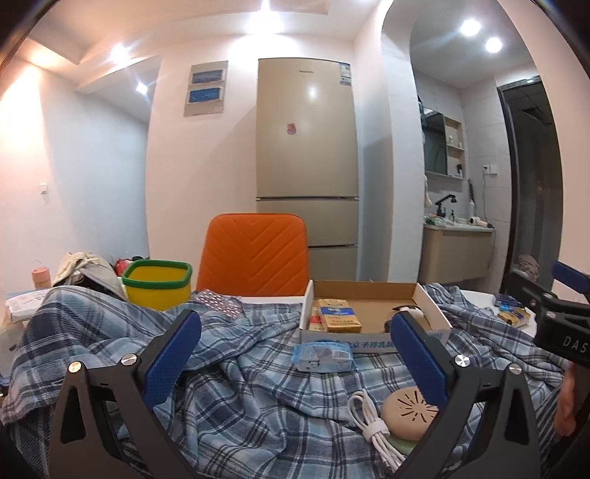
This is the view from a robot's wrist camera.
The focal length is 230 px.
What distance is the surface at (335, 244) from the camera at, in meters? 1.140 meters.
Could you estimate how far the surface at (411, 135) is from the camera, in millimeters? Around 1135 millimeters.
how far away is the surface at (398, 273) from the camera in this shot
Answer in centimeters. About 129.3 centimeters from the camera.
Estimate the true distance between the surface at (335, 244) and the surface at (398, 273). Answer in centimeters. It's about 49.5 centimeters.
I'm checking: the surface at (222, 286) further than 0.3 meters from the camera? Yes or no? yes
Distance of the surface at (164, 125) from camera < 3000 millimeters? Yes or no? yes
